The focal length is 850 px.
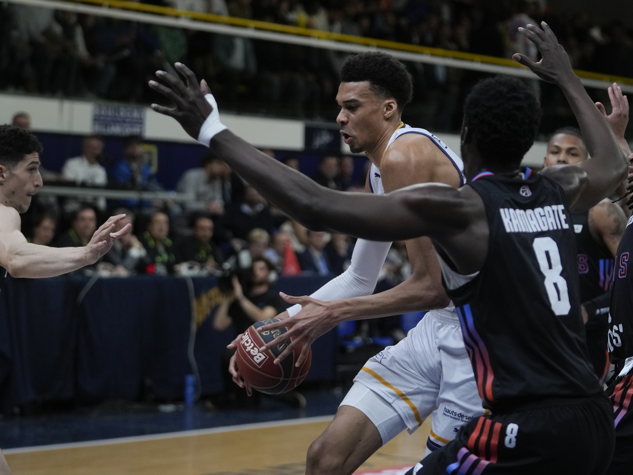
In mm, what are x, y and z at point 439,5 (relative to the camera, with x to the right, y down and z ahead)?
(2451, -4609, 16799)

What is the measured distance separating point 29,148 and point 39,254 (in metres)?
0.71

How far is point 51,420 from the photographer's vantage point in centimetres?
830

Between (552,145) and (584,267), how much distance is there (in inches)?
33.1

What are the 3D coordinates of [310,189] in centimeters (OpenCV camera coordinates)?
(-2, -15, 257)

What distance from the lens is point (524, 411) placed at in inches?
104

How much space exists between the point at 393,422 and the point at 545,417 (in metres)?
1.36

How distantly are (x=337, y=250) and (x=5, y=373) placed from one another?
14.8ft

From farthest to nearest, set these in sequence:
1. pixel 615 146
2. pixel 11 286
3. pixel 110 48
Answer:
1. pixel 110 48
2. pixel 11 286
3. pixel 615 146

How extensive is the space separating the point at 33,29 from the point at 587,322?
7499 millimetres

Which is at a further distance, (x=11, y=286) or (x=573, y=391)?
(x=11, y=286)

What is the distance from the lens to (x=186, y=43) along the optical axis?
444 inches

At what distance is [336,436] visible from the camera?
375 centimetres

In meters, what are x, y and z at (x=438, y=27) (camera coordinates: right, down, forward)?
(2.29, -3.92, 15.79)

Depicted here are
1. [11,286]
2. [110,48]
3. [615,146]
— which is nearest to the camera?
[615,146]

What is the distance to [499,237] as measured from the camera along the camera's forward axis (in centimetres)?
259

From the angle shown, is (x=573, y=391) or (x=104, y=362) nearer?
(x=573, y=391)

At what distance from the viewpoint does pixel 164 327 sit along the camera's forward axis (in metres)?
9.16

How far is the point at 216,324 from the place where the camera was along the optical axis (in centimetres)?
941

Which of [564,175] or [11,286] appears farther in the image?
[11,286]

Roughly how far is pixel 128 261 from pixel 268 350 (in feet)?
18.5

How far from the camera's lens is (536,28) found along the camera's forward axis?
3419mm

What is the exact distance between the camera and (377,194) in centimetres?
255
